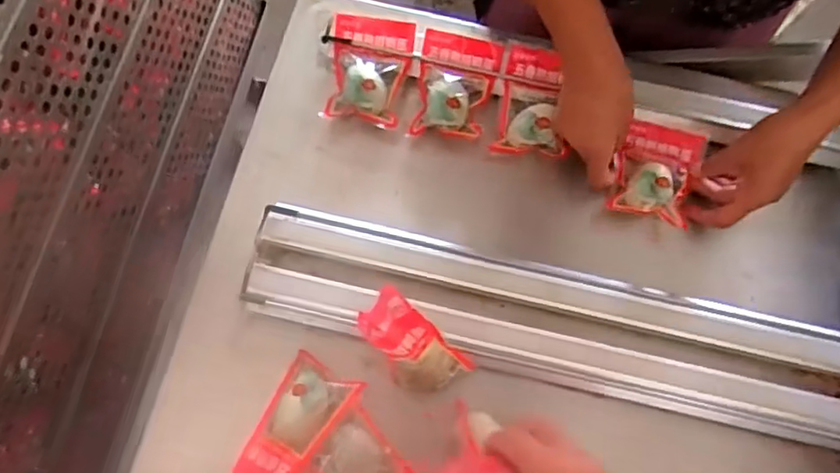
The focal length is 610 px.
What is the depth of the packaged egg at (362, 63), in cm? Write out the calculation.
Edges: (390, 19), (375, 126)
Actual size ≈ 11.8 cm
Size in the image = √((390 - 375)² + (126 - 19)²) = 108 px
Distance = focal length · actual size / size in the image = 610 · 11.8 / 108 = 66.6 cm
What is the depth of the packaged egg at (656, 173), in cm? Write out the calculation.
Edges: (665, 126), (643, 215)
Actual size ≈ 9.8 cm
Size in the image = √((665 - 643)² + (215 - 126)²) = 92 px
Distance = focal length · actual size / size in the image = 610 · 9.8 / 92 = 65.0 cm
